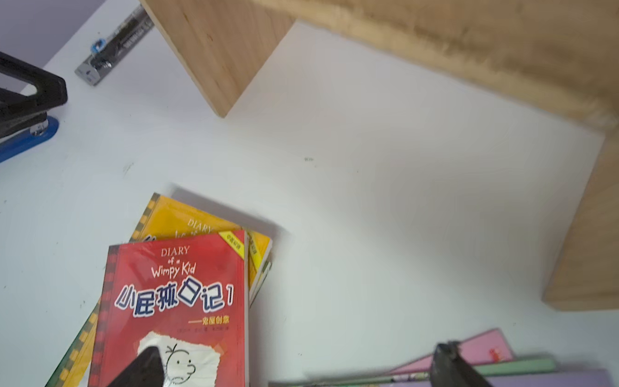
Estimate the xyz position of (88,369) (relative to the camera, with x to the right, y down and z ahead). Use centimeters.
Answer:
(-21.0, 15.5, 28.6)

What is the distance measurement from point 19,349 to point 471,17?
0.484 metres

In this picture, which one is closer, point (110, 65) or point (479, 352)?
point (479, 352)

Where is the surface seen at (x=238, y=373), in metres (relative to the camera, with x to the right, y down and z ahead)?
(-0.059, 0.138, 0.256)

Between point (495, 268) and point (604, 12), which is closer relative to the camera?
point (604, 12)

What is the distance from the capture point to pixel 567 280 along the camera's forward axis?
0.256m

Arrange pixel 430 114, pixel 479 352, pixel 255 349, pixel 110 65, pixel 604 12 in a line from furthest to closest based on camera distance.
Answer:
pixel 110 65
pixel 430 114
pixel 255 349
pixel 479 352
pixel 604 12

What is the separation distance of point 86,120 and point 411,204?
443mm

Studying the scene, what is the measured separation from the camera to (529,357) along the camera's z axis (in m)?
0.265

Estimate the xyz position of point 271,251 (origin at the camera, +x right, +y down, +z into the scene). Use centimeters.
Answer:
(-4.1, 5.6, 32.5)

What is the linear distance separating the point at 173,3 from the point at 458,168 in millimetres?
308

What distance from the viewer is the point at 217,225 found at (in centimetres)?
31.9

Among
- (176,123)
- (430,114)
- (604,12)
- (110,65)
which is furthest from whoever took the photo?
(110,65)

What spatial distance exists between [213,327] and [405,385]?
16.7 cm

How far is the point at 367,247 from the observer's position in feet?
1.024

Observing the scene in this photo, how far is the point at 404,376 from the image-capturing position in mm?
267

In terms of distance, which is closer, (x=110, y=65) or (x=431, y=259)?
(x=431, y=259)

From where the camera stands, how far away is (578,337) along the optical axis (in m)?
0.265

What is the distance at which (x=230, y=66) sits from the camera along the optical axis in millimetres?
359

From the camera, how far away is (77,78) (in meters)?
0.452

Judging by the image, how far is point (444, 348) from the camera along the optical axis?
9.2 centimetres

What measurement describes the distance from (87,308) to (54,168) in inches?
7.61

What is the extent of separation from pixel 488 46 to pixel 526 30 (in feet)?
0.048
